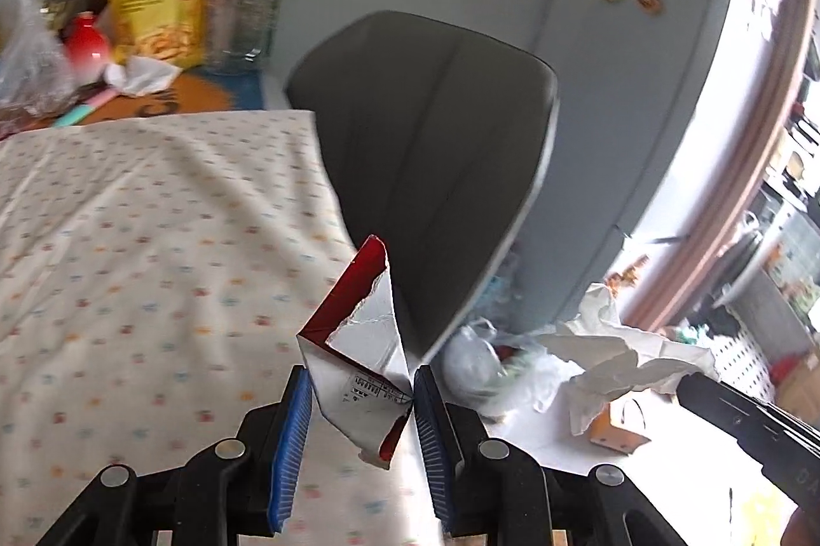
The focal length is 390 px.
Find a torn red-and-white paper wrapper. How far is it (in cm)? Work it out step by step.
Position in the image: (351, 346)
Endpoints: (306, 365), (402, 347)
Size in the image = sqrt((402 - 306)**2 + (365 - 347)**2) = 98 px
Real size ~ 3.0 cm
Distance from the camera = focal length * real size / size in the image = 390 * 3.0 / 98 = 11.9 cm
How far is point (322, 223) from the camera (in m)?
0.322
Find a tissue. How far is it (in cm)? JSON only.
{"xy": [619, 360], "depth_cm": 14.1}
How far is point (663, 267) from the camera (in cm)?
94.2
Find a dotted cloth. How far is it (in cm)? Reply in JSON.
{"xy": [110, 289], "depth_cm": 23.0}
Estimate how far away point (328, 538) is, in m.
0.152
